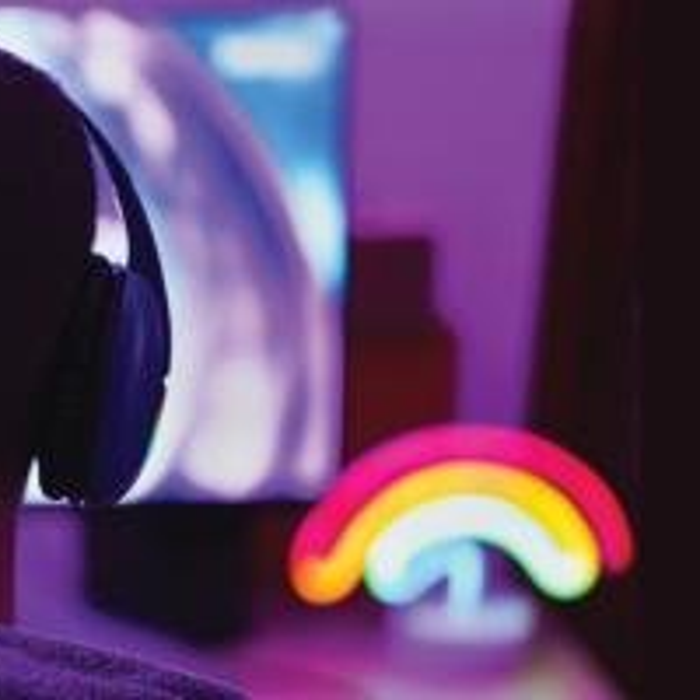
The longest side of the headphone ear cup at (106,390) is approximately 87 mm.
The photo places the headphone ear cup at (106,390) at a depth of 1193 mm.
